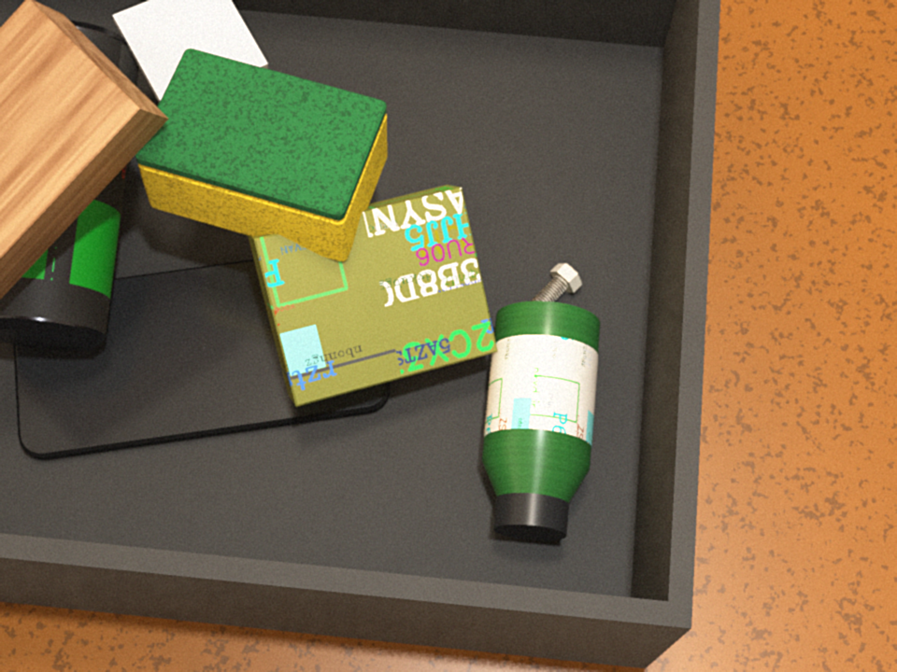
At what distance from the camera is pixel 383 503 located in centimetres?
61.7

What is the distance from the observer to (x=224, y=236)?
0.658 metres

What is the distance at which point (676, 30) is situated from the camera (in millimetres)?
643

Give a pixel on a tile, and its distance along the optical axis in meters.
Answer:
(180, 30), 0.622 meters

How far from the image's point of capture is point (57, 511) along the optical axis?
0.616m

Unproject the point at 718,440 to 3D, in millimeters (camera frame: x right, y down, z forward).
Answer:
(118, 45, 630)

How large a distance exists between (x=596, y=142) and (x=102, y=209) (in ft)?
0.749

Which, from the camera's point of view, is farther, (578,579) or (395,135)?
(395,135)

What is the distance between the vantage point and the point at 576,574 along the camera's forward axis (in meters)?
0.607

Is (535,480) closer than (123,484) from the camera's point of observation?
Yes

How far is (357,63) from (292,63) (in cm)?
3.1

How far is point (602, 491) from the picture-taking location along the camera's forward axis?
2.032ft

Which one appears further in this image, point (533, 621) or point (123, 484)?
point (123, 484)

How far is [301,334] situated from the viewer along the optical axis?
1.918 feet

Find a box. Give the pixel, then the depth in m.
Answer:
[377,298], 0.590 m

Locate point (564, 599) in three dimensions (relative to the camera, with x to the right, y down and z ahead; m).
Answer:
(0.039, 0.089, 0.487)

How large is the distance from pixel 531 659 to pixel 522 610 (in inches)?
4.74

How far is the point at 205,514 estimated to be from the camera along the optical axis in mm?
616

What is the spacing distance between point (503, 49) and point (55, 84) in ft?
0.796
